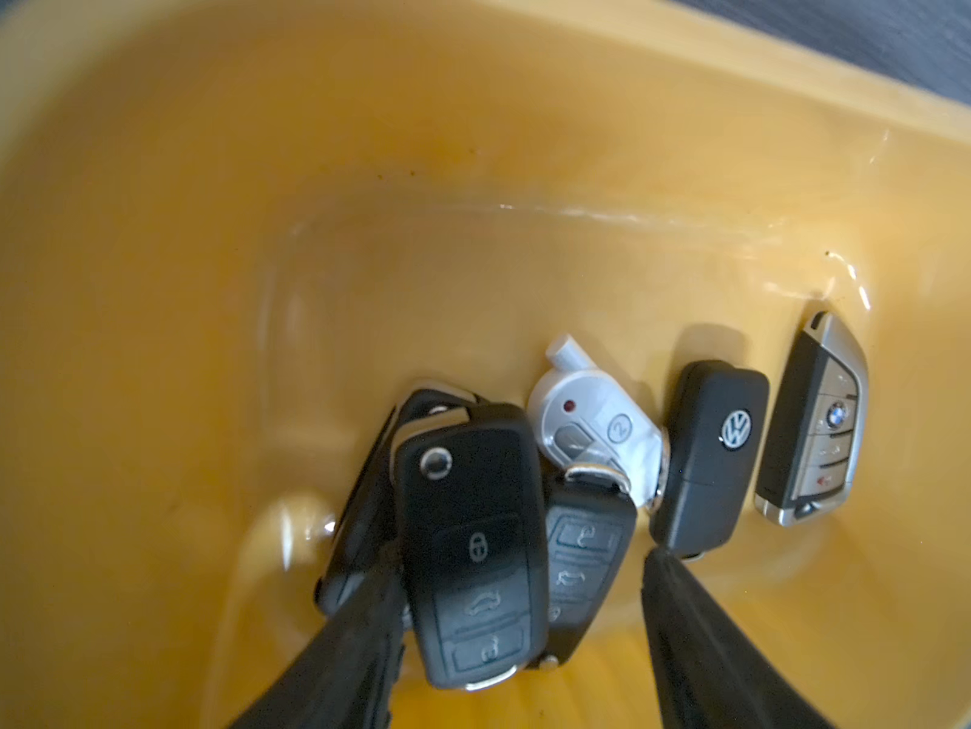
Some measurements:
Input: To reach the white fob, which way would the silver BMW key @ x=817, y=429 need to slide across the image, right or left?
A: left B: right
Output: A
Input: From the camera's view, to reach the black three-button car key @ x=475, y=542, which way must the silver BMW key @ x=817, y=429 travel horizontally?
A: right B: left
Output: B
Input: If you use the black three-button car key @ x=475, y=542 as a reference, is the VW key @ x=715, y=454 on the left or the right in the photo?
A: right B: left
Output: A
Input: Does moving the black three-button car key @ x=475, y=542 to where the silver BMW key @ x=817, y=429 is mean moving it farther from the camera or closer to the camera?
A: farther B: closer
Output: A
